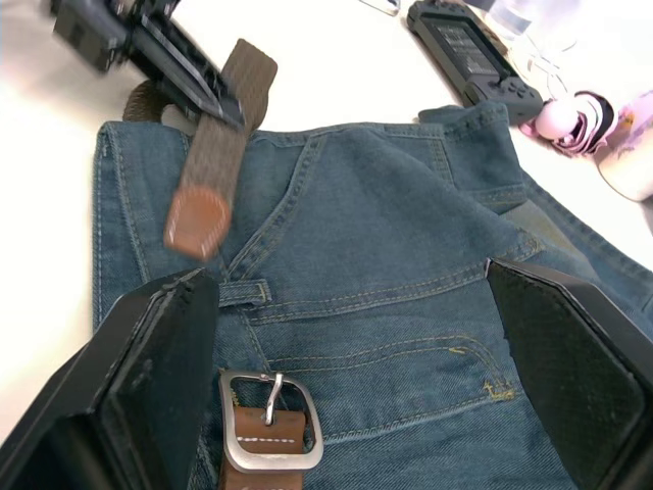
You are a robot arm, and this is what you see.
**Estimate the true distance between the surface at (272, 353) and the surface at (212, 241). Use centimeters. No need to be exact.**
Around 6 centimeters.

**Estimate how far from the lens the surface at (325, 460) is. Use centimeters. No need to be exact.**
Around 17 centimeters.

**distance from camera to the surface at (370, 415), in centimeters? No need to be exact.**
Around 18 centimeters.

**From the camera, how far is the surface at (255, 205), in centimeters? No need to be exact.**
Around 23 centimeters.

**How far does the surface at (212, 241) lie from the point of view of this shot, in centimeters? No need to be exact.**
Around 20 centimeters.

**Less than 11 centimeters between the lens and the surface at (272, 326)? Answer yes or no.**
No.

